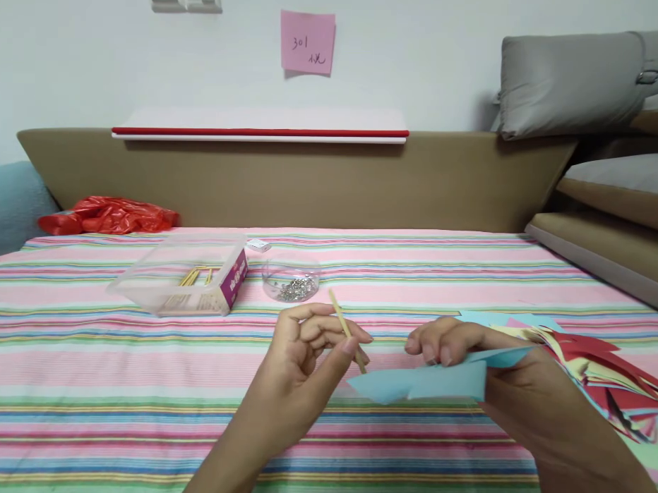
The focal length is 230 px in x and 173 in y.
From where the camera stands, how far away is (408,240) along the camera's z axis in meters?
0.665

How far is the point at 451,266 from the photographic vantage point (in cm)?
55.7

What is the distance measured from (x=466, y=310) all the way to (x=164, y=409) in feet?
1.626

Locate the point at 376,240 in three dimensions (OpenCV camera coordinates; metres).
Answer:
(0.138, -0.022, 0.656)

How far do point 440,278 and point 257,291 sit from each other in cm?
39.7

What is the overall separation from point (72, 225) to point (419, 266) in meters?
1.021

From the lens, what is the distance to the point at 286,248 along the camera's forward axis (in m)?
0.605

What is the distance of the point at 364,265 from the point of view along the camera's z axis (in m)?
0.544

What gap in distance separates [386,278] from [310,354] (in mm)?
341

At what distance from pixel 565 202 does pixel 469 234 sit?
32.9 centimetres

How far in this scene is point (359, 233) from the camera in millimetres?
682

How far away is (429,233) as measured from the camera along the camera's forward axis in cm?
70.6

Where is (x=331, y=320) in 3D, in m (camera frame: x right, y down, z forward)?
(0.002, 0.086, 0.194)

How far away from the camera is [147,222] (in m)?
0.684

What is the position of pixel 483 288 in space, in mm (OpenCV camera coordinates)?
(320, 117, 482)

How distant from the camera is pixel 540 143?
631 millimetres

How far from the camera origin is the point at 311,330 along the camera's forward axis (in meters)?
0.191
